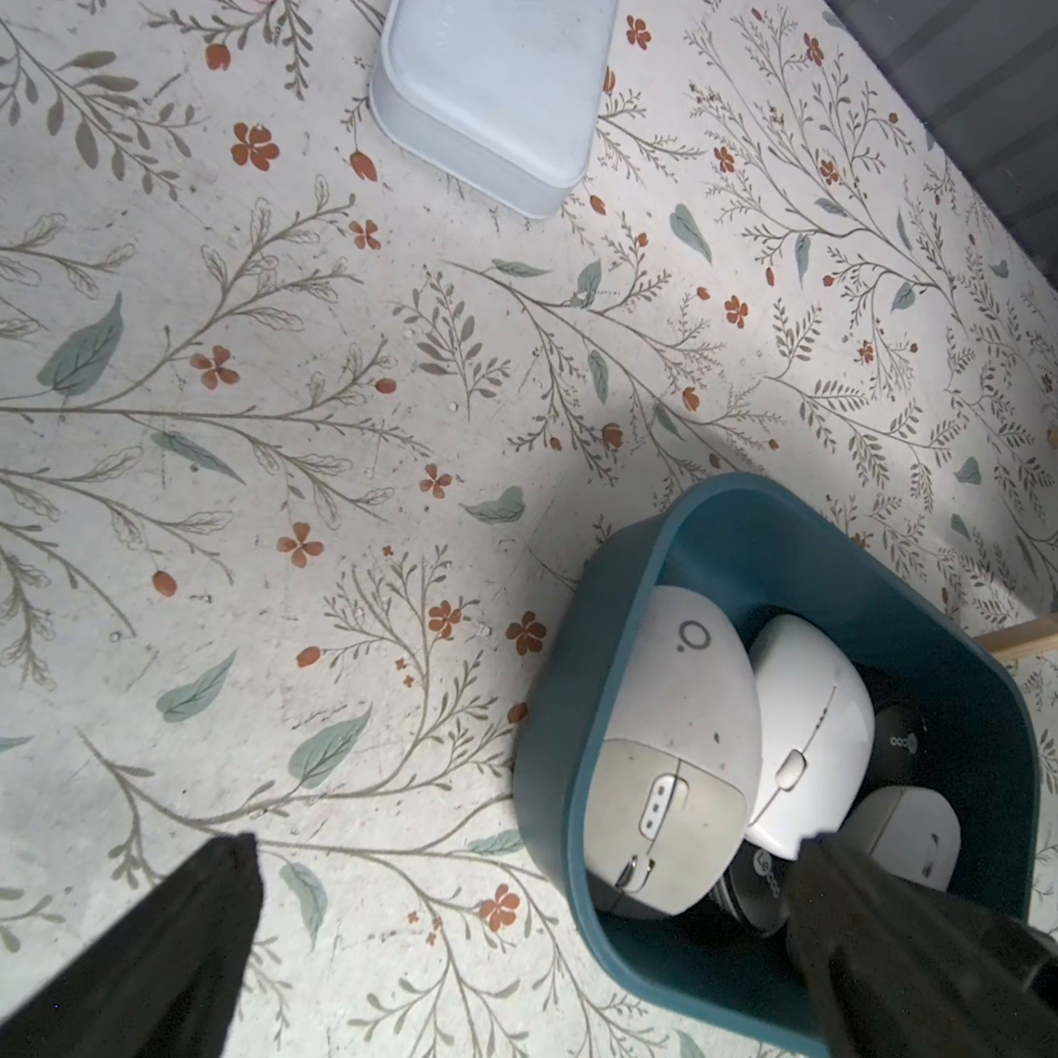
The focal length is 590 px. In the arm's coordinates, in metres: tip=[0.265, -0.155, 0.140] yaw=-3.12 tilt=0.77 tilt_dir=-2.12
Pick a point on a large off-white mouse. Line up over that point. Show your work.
Large off-white mouse: pixel (669, 733)
Spot straight below the gripper: (350, 739)
Error right in the image ≈ 0.084 m
Error up in the image ≈ 0.004 m
Image right, in the arm's axes = (cos(yaw), sin(yaw)) = (cos(-3.12), sin(-3.12)) = (-1.000, -0.022)
Image up, in the arm's axes = (-sin(yaw), cos(yaw)) = (0.022, -1.000)
Move = error right · image right + error up · image up = 0.084 · (-1.000, -0.022) + 0.004 · (0.022, -1.000) = (-0.084, -0.006) m
Target = tip + move = (0.265, -0.155) + (-0.084, -0.006) = (0.181, -0.161) m
Distance to move = √((-0.084)² + (-0.006)²) = 0.084 m
Lined up to begin with (within 0.02 m)? 0.084 ≥ 0.02, so no
